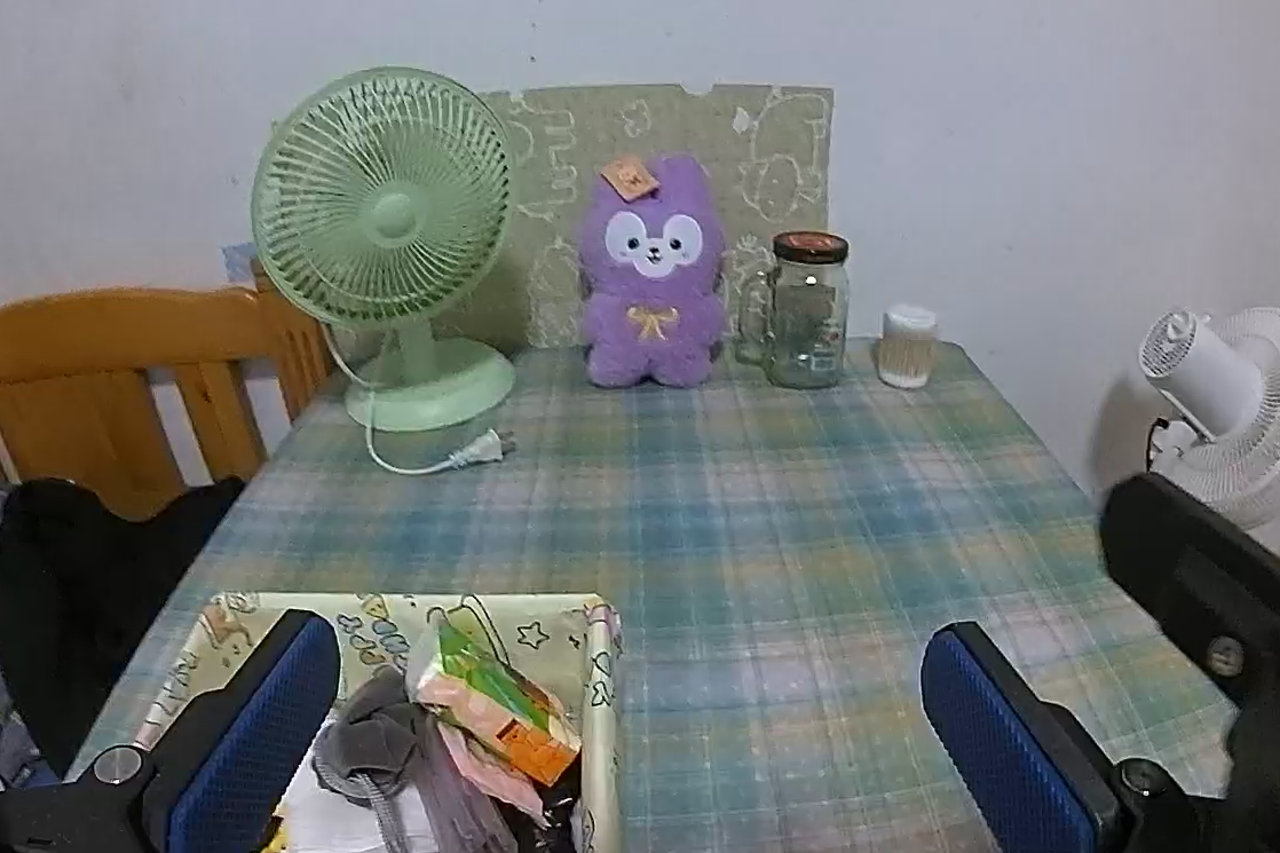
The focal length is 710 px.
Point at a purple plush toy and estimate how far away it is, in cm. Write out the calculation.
Position in the image: (647, 253)
Edges: (585, 272), (718, 270)
Apparent size = √((718 - 585)² + (272 - 270)²) = 133 px
Actual size ≈ 12.7 cm
Depth = focal length × actual size / apparent size = 710 × 12.7 / 133 = 67.8 cm
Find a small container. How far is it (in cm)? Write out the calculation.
Position in the image: (792, 325)
Edges: (793, 231), (793, 387)
Apparent size = 387 - 231 = 156 px
Actual size ≈ 15.0 cm
Depth = focal length × actual size / apparent size = 710 × 15.0 / 156 = 68.3 cm
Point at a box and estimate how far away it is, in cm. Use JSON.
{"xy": [563, 641], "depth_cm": 30.3}
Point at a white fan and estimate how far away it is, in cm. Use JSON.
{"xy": [1232, 387], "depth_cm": 57.7}
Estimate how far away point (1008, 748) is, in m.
0.077
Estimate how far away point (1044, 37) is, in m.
0.594
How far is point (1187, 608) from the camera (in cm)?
6.9
